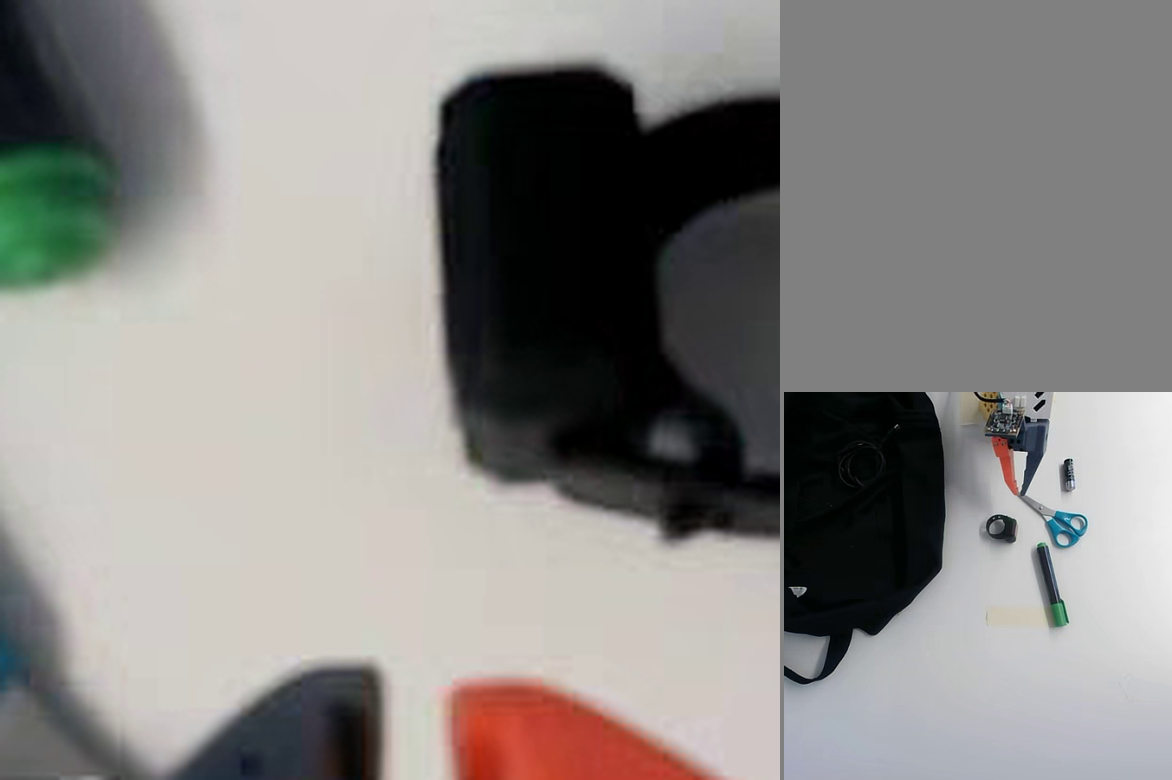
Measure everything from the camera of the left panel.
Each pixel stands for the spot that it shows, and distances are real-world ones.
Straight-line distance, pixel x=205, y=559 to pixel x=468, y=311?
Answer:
I get 3.9 cm.
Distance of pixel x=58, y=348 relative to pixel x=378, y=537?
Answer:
Looks like 3.5 cm.
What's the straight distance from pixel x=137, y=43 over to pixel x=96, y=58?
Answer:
It comes to 0.4 cm.
